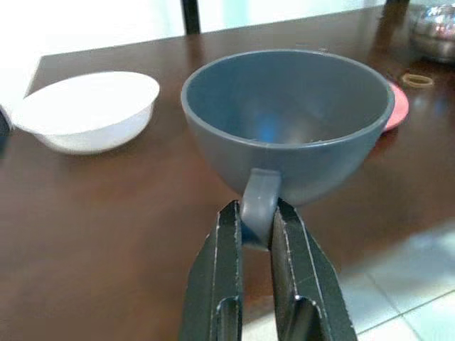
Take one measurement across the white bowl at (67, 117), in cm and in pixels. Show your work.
Physical span ≈ 13.6 cm
Edge pixels: (16, 126), (153, 103)
Span in pixels = sqrt((153 - 16)^2 + (126 - 103)^2) = 139 px
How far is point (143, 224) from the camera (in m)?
0.233
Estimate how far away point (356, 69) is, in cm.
14.5
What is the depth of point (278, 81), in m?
0.174
